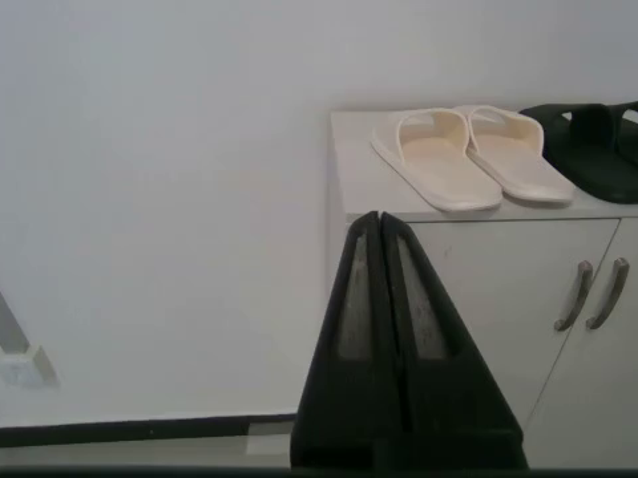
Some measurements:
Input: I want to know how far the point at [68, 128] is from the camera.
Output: ~52.0 cm
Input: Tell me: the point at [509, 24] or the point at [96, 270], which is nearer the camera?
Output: The point at [509, 24]
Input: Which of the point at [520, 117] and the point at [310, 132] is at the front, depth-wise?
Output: The point at [520, 117]
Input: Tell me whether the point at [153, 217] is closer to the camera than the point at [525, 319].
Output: No
